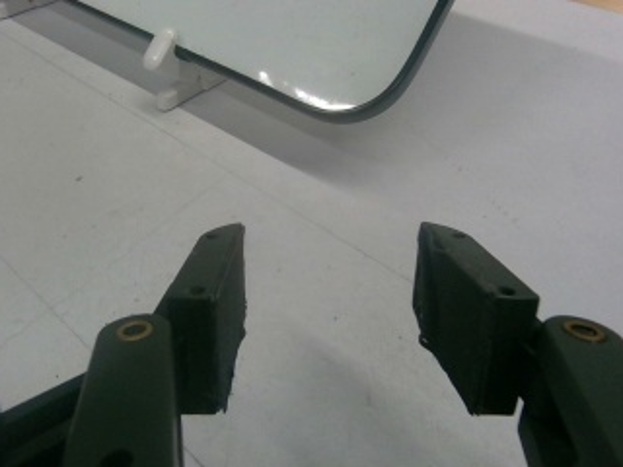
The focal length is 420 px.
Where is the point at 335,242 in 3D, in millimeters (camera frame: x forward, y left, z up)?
(174, -10, -4)

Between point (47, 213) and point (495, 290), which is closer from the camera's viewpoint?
point (495, 290)

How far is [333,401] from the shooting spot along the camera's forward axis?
0.14m

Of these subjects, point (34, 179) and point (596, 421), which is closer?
point (596, 421)

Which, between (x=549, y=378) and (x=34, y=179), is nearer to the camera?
(x=549, y=378)

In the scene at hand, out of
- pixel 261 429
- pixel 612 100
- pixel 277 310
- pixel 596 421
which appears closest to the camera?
pixel 596 421

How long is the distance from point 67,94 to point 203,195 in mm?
116

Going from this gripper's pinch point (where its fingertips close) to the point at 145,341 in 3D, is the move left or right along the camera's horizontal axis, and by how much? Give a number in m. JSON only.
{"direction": "left", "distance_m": 0.029}

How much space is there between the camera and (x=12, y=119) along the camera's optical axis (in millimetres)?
215

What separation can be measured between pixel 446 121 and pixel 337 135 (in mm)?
61

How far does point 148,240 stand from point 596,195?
201 mm

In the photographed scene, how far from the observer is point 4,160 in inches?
7.69

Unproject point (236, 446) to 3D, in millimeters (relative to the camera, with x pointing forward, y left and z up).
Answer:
(125, 22, -64)

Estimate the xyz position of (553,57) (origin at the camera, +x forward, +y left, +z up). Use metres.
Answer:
(0.275, -0.154, 0.112)

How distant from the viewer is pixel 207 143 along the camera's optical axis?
0.21 meters

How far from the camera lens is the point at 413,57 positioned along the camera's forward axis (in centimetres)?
16.8

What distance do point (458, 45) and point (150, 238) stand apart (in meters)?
0.23

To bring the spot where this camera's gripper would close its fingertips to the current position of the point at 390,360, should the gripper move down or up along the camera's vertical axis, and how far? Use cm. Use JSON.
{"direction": "down", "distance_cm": 3.7}

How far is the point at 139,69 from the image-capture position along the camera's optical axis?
24.8cm

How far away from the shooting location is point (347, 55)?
177 mm

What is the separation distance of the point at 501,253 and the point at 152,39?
0.20 metres

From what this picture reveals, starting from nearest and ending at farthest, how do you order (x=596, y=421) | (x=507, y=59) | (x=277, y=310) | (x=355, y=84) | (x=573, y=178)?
(x=596, y=421) < (x=277, y=310) < (x=355, y=84) < (x=573, y=178) < (x=507, y=59)

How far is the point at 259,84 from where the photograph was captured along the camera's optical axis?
0.19 meters

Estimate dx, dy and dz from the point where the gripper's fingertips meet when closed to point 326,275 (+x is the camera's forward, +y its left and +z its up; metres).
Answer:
(0.052, -0.002, -0.010)

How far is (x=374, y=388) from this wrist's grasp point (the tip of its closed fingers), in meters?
0.05

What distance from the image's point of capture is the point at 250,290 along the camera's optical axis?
0.16 meters

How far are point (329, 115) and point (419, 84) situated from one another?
98 millimetres
